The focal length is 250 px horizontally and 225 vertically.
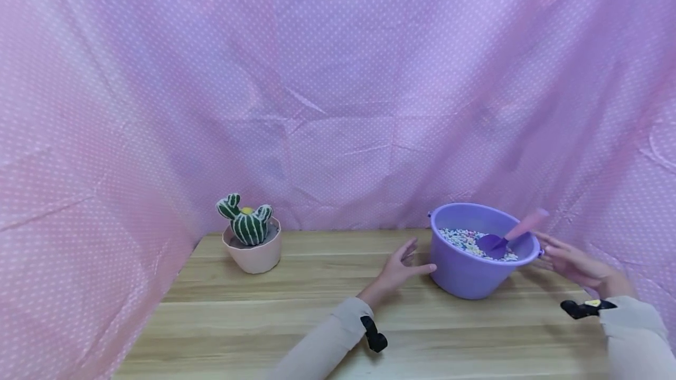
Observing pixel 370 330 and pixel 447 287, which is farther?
pixel 447 287

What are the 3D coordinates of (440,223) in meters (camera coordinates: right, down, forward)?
(0.249, 0.091, 0.615)

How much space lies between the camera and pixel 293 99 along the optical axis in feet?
1.73

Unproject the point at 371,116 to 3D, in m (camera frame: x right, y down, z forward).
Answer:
(0.069, -0.191, 0.568)

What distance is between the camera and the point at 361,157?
627 millimetres

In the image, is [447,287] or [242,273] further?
[242,273]

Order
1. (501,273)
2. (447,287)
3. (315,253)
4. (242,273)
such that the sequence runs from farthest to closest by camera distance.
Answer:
(315,253) > (242,273) > (447,287) > (501,273)

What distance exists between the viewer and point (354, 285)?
59.3cm

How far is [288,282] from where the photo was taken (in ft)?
1.95

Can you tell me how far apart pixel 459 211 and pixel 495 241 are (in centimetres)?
10.4

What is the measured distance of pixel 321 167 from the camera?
2.095 feet

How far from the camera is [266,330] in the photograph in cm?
50.4

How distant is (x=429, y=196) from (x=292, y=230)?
0.43 m

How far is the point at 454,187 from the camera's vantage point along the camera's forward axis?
69.1 cm

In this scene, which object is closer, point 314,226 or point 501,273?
point 501,273

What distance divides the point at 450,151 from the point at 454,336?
0.46m

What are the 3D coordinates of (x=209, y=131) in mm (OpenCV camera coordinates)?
(-297, -148, 549)

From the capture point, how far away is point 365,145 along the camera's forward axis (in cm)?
61.1

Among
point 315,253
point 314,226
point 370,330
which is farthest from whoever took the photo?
point 314,226

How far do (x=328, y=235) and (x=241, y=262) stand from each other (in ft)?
0.86

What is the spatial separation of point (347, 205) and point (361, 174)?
0.12 metres

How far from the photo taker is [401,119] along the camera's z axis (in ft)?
1.86

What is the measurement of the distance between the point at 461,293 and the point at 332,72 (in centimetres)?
60.2
